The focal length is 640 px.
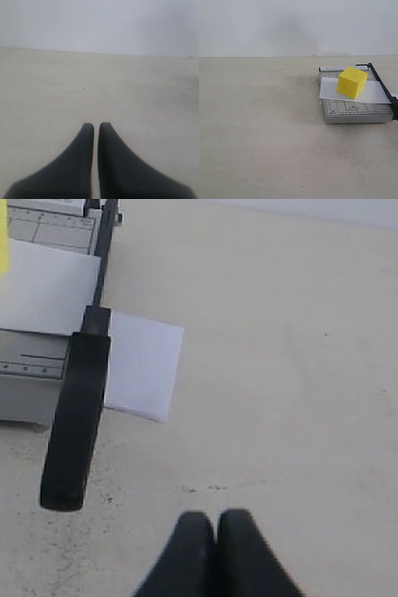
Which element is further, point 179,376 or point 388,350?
point 388,350

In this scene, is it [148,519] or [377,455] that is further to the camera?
[377,455]

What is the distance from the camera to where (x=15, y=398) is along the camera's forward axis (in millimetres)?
353

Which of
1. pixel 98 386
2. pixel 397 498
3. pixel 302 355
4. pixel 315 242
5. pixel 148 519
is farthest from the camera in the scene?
pixel 315 242

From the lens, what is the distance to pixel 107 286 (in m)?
0.503

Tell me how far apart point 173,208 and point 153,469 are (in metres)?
0.361

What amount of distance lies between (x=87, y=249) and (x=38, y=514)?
0.719ft

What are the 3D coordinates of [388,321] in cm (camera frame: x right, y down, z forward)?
(15.8, -6.4, 53.1)

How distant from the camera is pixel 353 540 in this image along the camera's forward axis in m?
0.343

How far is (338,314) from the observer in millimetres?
529

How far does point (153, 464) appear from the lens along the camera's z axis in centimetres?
36.3

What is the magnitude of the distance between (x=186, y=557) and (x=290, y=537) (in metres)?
0.251

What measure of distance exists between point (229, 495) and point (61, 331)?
138 mm

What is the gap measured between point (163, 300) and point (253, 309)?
7.3 cm

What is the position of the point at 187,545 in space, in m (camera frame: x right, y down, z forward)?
(-0.002, 0.023, 0.101)

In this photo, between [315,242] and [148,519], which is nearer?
[148,519]

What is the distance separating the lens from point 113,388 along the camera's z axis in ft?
1.344

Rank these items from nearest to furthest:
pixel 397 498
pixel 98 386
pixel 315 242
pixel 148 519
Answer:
pixel 98 386 < pixel 148 519 < pixel 397 498 < pixel 315 242

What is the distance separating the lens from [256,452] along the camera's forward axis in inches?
15.12

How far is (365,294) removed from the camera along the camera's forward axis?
1.848 ft

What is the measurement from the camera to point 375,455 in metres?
0.398

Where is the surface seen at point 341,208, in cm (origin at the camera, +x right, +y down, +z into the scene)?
(15.0, -20.0, 67.0)

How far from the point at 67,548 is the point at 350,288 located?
1.199 feet
